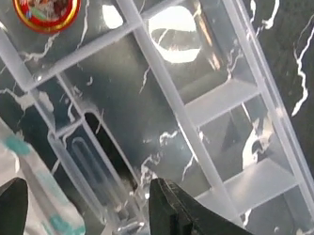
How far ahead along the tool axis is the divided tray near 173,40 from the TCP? 5.3 cm along the approach axis.
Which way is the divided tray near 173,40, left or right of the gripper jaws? Pretty sure it's right.
